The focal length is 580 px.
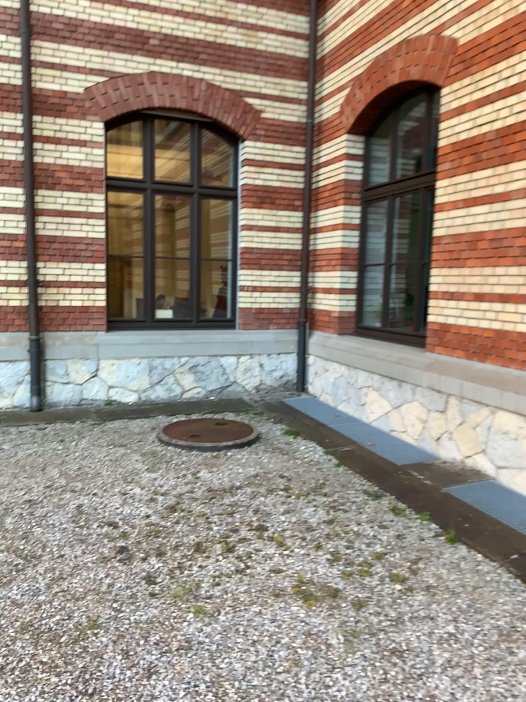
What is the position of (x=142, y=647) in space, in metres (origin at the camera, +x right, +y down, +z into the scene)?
(-0.50, 1.27, 2.41)

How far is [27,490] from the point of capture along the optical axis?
407 cm

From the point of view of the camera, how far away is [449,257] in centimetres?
496

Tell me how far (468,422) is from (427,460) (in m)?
0.48

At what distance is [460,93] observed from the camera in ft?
15.6

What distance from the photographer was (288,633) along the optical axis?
253 cm

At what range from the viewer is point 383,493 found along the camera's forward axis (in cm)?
419

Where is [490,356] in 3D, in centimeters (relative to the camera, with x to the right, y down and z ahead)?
(182, 11, 459)

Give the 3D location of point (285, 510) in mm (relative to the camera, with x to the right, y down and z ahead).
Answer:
(154, 1110, 3838)

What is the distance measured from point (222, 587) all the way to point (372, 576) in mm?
800

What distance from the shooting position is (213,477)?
4406 millimetres

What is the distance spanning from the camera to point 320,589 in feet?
9.48

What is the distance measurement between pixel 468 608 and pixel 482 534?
833 millimetres

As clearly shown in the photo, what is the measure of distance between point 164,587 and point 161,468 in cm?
173

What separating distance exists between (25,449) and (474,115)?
4661 mm

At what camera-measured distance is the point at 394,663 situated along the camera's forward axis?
7.75ft

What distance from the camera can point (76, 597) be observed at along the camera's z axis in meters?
2.75

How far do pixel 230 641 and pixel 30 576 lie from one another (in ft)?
3.79
